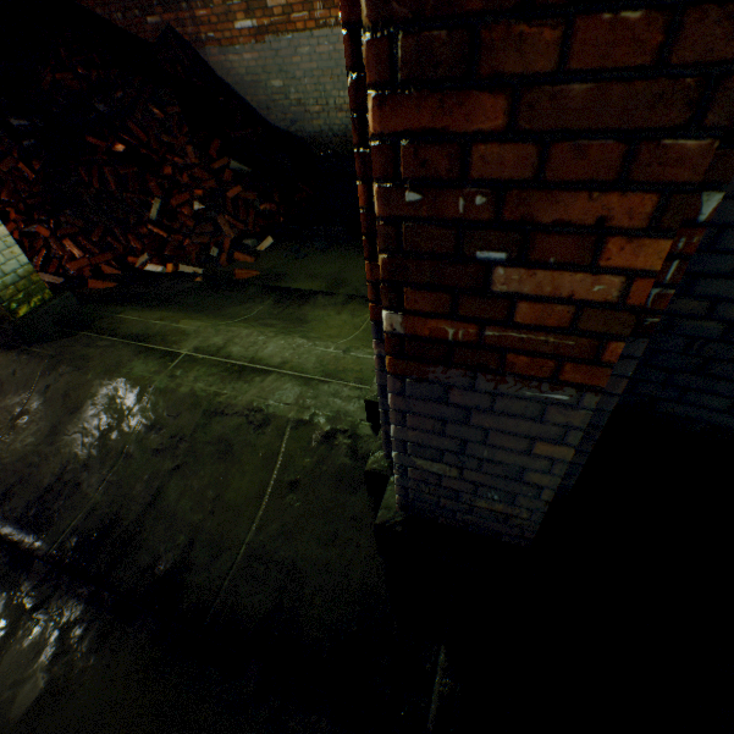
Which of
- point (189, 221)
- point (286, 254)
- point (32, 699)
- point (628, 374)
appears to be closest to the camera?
point (628, 374)

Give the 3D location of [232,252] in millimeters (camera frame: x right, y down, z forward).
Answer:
(-2002, -1700, 5747)

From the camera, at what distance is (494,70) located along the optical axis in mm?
735

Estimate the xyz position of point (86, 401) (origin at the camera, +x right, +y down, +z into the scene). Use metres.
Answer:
(-2.35, 0.29, 3.23)

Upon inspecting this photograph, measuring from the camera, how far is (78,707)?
2041mm

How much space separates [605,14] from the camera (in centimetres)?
64

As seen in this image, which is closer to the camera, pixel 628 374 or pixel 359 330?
pixel 628 374

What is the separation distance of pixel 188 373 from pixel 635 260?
3107 mm

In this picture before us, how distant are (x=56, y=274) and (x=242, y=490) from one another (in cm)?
487

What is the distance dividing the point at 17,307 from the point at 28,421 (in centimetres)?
113

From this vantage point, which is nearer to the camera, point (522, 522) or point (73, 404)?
point (522, 522)

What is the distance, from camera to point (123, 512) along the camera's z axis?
2675mm

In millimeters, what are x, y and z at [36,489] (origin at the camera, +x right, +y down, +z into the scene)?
(-2472, 913, 2878)

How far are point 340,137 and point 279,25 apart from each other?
64.5 inches

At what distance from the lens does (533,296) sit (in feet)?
3.33

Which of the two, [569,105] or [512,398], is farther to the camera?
[512,398]

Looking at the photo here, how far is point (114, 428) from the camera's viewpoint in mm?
3068

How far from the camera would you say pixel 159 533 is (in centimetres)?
255

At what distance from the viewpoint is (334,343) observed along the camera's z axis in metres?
3.30

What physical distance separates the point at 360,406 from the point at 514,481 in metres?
1.36

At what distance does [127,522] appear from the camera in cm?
263

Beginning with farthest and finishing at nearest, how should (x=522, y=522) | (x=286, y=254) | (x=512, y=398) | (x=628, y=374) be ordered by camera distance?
(x=286, y=254), (x=522, y=522), (x=628, y=374), (x=512, y=398)

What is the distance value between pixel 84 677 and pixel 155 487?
1.05m
